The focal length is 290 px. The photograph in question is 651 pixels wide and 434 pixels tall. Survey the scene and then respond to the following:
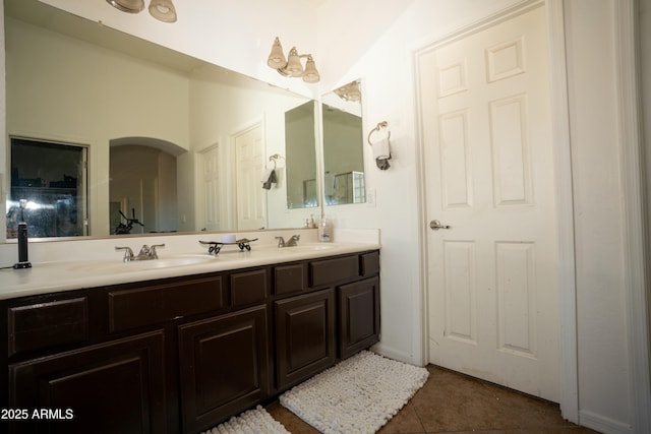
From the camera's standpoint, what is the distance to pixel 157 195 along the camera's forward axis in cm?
163

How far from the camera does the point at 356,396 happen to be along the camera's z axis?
154 centimetres

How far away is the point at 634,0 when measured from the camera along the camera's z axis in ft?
3.89

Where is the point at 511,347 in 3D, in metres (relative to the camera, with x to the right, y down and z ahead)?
(1.05, 0.74, 1.62)

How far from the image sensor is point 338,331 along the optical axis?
176 centimetres

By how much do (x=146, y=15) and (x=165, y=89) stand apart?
0.38 metres

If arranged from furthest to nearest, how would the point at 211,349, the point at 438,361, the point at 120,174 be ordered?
the point at 438,361, the point at 120,174, the point at 211,349

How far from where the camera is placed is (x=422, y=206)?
1.90 meters

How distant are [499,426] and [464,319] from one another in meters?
0.57

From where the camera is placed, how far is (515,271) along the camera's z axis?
1.60 metres

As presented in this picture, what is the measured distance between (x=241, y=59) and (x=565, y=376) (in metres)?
2.64

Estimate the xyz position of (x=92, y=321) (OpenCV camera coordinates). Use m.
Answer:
(-0.77, 0.35, 0.94)

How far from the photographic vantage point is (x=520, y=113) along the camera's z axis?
1581 mm

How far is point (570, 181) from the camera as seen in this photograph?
1.34m

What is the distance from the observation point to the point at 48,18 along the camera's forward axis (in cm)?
132

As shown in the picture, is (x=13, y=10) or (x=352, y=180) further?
(x=352, y=180)

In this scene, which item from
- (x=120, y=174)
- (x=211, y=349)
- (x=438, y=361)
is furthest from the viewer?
(x=438, y=361)

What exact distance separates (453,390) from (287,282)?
1148 mm

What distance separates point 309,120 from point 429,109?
3.38 feet

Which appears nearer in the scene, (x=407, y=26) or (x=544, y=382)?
(x=544, y=382)

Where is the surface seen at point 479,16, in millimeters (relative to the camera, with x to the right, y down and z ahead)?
(885, -1151, 1638)

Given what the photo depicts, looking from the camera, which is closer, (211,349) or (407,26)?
(211,349)

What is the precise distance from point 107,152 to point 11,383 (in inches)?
41.3
